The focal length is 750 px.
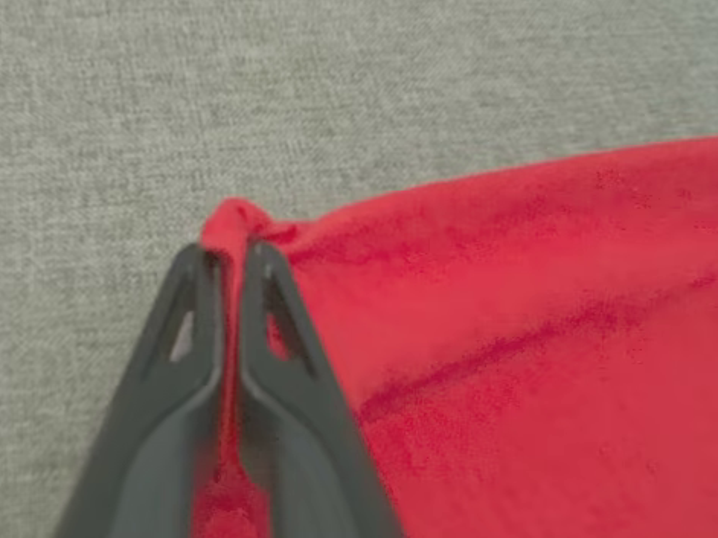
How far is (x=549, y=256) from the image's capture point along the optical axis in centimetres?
13.9

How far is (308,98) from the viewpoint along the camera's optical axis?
14.6 cm

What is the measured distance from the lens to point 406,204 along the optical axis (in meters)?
0.134

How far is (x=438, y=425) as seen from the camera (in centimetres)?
12.2

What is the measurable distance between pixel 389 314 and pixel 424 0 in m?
0.080

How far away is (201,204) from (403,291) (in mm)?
37

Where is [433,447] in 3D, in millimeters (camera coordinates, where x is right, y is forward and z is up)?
(11, 120, -27)

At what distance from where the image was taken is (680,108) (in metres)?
0.166

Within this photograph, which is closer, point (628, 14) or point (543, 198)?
point (543, 198)

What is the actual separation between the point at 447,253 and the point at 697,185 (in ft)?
0.176

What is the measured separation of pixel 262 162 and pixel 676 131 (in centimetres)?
8.4

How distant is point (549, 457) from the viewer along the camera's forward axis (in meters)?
0.125

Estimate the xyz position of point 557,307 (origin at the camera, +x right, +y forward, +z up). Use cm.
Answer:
(3.2, 13.4, -0.6)

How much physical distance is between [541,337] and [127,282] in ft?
0.227

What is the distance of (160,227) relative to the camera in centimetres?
12.5

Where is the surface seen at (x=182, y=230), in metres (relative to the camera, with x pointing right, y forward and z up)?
(-0.030, 0.126, 0.007)

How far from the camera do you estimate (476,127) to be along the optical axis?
0.497 ft

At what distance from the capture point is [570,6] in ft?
0.580

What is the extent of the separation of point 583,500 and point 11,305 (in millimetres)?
93
